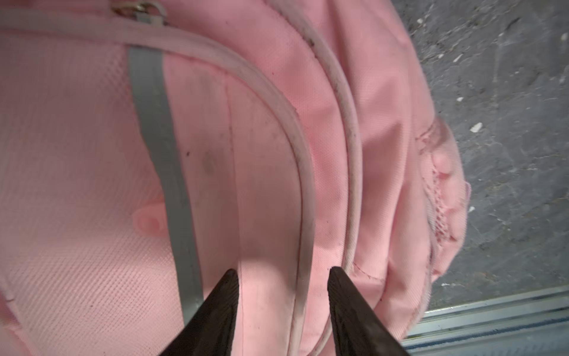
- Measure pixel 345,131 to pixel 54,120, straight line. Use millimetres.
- Roughly 115 mm.
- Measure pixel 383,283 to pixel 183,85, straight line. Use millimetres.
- Roughly 146 mm.
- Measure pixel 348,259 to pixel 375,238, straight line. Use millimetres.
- Roughly 19 mm.
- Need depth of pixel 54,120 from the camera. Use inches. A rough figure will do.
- Depth: 3 in.
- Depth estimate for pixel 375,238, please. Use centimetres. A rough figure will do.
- Somewhere near 11 cm.
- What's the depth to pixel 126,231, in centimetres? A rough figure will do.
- About 9 cm.
